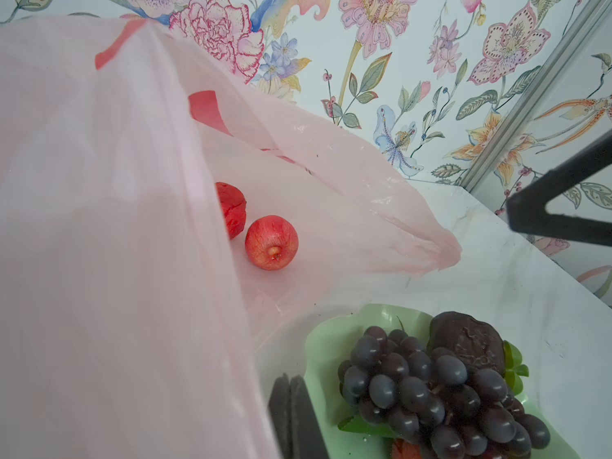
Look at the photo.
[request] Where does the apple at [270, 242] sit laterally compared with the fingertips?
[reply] The horizontal offset in the image from the tool tip to the apple at [270, 242] is 18 millimeters to the left.
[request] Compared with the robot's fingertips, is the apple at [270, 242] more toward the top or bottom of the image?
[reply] The apple at [270, 242] is nearer the top of the image than the robot's fingertips.
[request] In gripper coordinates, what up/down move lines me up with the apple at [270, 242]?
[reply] For the arm to point straight at the apple at [270, 242], its up/down shift in the gripper's frame is 52 millimeters down.
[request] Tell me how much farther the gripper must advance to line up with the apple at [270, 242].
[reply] The axial distance from the jaws to the apple at [270, 242] is 209 millimeters.
